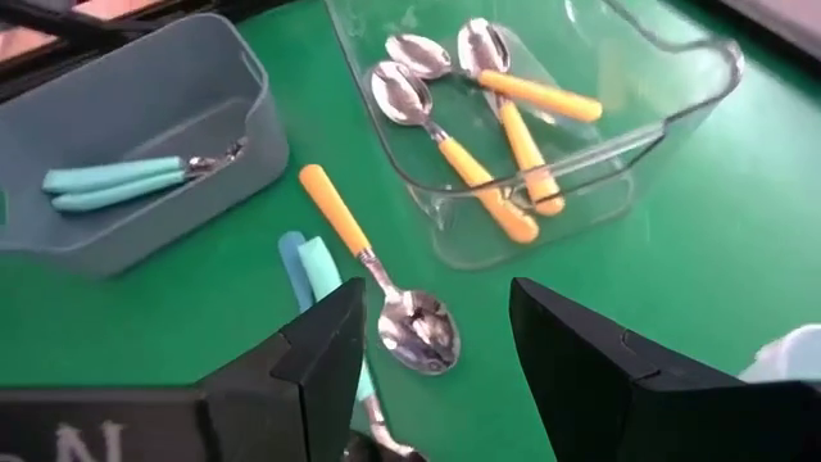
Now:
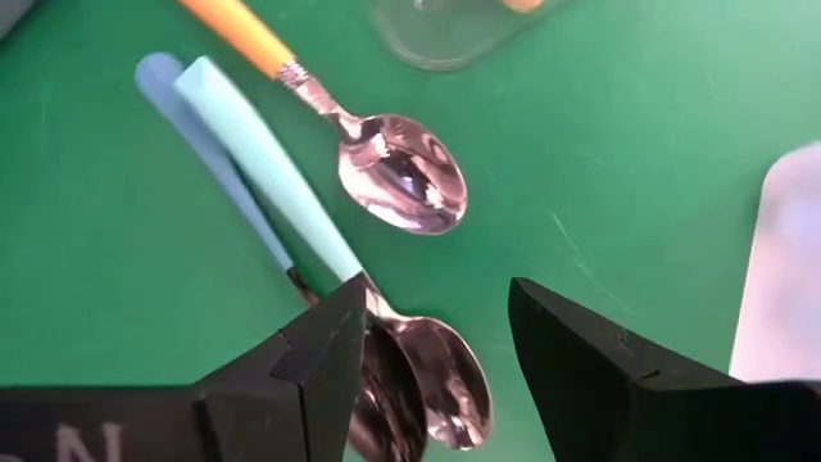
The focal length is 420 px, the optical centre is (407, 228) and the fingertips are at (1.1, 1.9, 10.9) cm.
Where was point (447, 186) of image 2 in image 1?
[444, 336]
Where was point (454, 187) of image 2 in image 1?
[448, 333]
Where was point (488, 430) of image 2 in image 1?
out of view
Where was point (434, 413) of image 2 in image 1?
out of view
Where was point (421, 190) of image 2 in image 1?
[427, 337]
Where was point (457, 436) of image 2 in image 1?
out of view
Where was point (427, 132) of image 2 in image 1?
[438, 300]
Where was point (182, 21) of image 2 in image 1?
[315, 217]
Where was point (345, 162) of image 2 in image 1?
[383, 315]
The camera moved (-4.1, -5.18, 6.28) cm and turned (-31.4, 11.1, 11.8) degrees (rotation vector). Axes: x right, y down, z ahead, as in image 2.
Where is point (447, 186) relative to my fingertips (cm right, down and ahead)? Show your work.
Same point in image 1: (444, 336)
Lens distortion: small
Corrected for the turn = (444, 336) rotated by (31.4, -11.1, -11.8) degrees = (358, 99)
Shift in x = 358 − 447 = -89 px
Pixels from centre = 358 − 407 = -49 px
Depth = (focal length × move right − pixels from centre × move ahead) ÷ shift = (420 × (-4.1) − (-49) × 6.28) ÷ (-89) = (-1722 − (-307.72)) ÷ (-89) = -1414.28 ÷ (-89) = 15.9 cm
Right of the camera = (x − centre x) × depth ÷ focal length = (447 − 407) × 15.9 ÷ 420 = 1.5 cm
Down from the camera = (y − centre y) × depth ÷ focal length = (186 − 228) × 15.9 ÷ 420 = -1.6 cm
From the fingertips = (right, down, depth) − fingertips = (1.5, -1.6, 15.9) − (1.1, 1.9, 10.9) = (0.4, -3.5, 5.0) cm
Between the fingers? no
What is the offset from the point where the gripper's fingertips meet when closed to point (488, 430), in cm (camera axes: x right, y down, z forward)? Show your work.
Same point in image 1: out of view, so can't triangulate
Depth by eye ≈ 16.9 cm
Right of the camera = (x − centre x) × depth ÷ focal length = (488 − 407) × 16.9 ÷ 420 = 3.3 cm
Down from the camera = (y − centre y) × depth ÷ focal length = (430 − 228) × 16.9 ÷ 420 = 8.1 cm
From the fingertips = (right, down, depth) − fingertips = (3.3, 8.1, 16.9) − (1.1, 1.9, 10.9) = (2.2, 6.2, 6.0) cm
Between the fingers? no
